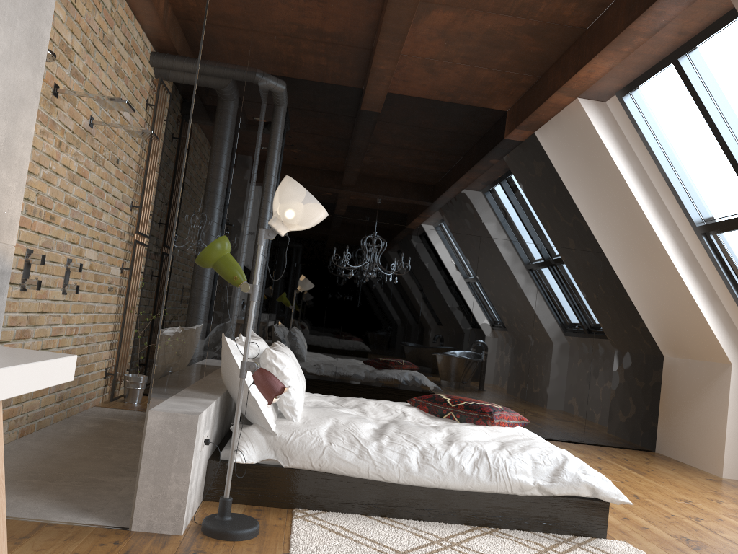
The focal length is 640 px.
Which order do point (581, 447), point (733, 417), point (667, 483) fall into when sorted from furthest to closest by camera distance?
point (581, 447)
point (733, 417)
point (667, 483)

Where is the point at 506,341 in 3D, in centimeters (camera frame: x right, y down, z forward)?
(142, 67, 662)

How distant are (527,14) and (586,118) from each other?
4.57 feet

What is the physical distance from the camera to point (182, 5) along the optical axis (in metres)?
5.25

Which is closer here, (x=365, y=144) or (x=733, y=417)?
(x=733, y=417)

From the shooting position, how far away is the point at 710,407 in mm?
5904

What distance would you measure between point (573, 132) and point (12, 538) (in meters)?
5.45

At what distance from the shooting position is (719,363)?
5854mm

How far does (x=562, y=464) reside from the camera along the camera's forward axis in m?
3.38

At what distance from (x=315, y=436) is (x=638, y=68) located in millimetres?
3807

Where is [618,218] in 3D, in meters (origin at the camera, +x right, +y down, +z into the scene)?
(2.40, -0.56, 6.15)

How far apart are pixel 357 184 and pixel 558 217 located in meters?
2.15

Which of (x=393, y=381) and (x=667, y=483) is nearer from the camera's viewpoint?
(x=667, y=483)

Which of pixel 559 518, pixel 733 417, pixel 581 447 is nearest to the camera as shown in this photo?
pixel 559 518

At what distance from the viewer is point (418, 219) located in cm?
661

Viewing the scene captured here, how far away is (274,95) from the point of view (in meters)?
6.02

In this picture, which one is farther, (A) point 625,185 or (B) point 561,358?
(B) point 561,358

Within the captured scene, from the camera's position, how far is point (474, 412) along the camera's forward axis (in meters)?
4.21

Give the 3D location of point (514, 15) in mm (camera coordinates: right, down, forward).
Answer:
(1085, -1942, 4751)

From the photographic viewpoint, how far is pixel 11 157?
2522 mm

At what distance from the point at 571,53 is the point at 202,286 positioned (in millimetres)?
3483

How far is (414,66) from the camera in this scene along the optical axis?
19.4 ft

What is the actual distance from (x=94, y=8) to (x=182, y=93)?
7.32 feet
